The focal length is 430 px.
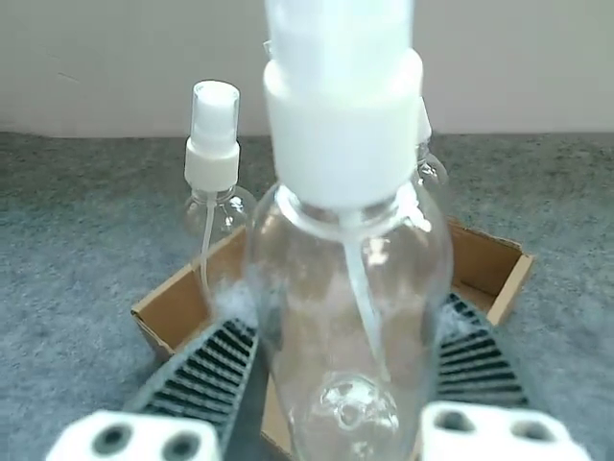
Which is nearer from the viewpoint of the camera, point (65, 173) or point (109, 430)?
point (109, 430)

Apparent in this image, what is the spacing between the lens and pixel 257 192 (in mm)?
365

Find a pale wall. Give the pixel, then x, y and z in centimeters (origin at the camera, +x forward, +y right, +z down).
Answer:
[97, 58], at (42.2, -20.2, -16.6)

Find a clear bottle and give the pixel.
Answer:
(350, 318)

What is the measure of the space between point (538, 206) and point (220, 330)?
288mm

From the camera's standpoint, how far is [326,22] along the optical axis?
0.052 meters

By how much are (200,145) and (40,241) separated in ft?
0.790

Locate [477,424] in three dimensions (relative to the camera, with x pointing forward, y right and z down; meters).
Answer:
(0.066, 0.026, 0.030)

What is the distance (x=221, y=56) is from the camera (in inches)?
15.71

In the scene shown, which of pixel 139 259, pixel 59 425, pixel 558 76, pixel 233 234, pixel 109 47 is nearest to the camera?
pixel 233 234

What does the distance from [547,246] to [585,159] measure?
0.380 ft

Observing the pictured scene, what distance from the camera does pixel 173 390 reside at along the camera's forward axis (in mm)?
85

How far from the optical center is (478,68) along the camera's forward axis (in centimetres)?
36.8

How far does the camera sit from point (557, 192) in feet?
1.067

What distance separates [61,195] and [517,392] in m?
0.412

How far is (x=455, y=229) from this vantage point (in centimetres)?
24.9

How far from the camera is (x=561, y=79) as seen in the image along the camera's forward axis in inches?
14.22

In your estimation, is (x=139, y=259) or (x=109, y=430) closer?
(x=109, y=430)

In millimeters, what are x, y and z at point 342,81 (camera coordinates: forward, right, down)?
(55, 5, -19)
